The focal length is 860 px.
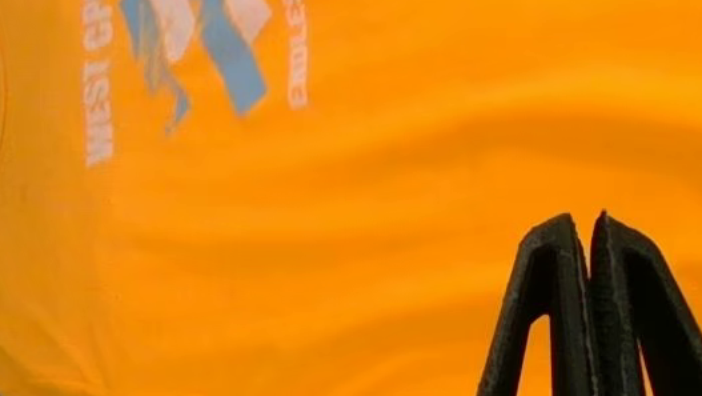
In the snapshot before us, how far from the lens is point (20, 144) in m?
0.57

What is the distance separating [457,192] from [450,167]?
0.035 feet

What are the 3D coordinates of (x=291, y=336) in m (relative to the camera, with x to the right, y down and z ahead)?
(-0.025, 0.064, 0.402)

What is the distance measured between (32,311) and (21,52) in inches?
6.21

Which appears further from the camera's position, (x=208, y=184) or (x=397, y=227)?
(x=208, y=184)

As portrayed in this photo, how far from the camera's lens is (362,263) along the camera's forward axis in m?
0.37

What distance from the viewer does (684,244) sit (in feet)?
0.88

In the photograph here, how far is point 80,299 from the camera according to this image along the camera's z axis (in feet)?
1.72

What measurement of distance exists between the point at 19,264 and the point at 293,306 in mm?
240

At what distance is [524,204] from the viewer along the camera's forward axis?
1.037 feet

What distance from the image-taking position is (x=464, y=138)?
1.109 feet

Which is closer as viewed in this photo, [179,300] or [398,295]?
[398,295]

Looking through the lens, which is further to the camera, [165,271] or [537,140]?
[165,271]

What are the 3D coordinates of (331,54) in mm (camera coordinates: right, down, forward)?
(-6, -63, 395)

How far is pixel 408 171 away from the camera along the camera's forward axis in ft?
1.17

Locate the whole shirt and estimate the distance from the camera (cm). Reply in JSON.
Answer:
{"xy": [478, 84], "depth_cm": 33.5}

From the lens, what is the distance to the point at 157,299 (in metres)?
0.47

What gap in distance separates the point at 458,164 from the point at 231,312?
15.3 centimetres
